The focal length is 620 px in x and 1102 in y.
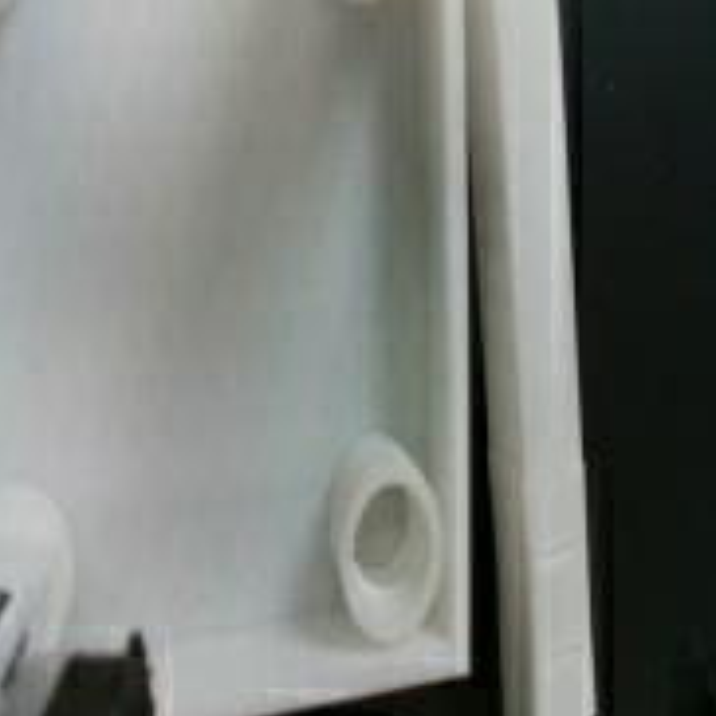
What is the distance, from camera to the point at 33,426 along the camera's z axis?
0.647ft

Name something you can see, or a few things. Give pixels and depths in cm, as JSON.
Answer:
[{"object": "round corner socket", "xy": [395, 544], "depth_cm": 20.9}]

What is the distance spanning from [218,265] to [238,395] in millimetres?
25

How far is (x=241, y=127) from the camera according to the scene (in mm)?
199

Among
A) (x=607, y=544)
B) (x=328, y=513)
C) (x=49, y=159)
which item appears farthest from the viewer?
(x=607, y=544)

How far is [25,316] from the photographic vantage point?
19.4 cm

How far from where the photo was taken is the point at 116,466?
0.663 feet

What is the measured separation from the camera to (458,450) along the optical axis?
19.7 cm

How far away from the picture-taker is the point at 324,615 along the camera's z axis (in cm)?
21.6

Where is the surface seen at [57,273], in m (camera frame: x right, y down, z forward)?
(-0.093, -0.015, 0.194)

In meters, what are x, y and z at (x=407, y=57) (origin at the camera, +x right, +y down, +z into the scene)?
(0.016, -0.056, 0.207)

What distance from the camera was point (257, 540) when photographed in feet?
0.692

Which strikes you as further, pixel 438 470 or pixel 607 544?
pixel 607 544

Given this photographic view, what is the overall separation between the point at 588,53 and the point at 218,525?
0.523ft

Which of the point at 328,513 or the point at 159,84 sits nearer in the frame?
the point at 159,84

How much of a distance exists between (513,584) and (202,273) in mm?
122

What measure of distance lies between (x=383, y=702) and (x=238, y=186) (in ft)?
0.382

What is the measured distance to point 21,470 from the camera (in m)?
0.198
